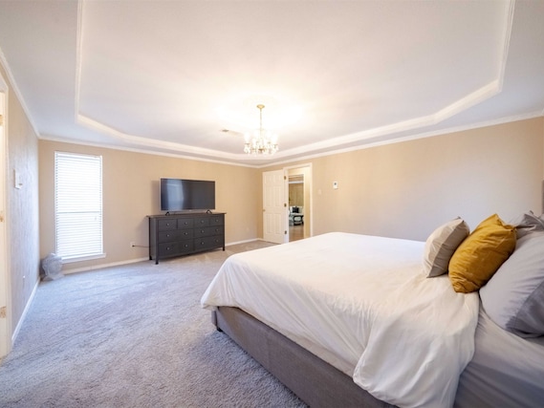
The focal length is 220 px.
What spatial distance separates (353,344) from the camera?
107 cm

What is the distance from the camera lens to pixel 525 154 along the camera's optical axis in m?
2.68

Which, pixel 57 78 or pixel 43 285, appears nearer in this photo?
pixel 57 78

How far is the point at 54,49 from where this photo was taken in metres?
1.63

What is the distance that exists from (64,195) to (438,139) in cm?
608

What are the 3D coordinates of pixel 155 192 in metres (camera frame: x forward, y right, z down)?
(4.70, -2.39, -0.24)

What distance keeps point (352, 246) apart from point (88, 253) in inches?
173

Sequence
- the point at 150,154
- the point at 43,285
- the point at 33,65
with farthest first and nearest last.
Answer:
the point at 150,154, the point at 43,285, the point at 33,65

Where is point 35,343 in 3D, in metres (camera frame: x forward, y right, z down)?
(1.98, -1.99, 1.18)

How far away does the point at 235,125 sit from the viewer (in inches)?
135

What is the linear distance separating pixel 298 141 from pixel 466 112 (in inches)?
100

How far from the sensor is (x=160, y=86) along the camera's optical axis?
2.30 metres

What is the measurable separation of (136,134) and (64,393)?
3527 millimetres

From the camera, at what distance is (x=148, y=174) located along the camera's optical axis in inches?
181

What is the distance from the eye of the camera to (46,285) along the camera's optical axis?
3.31 metres

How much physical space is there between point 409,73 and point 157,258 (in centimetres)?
463

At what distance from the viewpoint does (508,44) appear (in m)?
1.47

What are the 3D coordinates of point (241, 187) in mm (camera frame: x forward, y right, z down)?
(6226, -827, -457)

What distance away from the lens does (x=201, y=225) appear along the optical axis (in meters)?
4.87

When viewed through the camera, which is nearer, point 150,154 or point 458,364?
point 458,364

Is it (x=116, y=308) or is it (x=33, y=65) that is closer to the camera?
(x=33, y=65)

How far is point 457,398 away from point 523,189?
335 cm

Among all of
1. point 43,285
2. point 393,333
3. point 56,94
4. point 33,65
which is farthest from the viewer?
point 43,285
